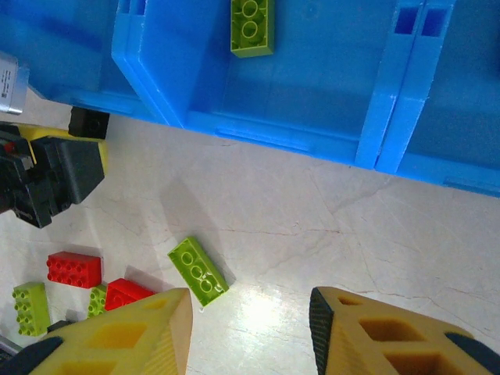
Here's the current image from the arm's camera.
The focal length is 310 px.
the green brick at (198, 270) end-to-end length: 0.064 m
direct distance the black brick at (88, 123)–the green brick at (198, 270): 0.186 m
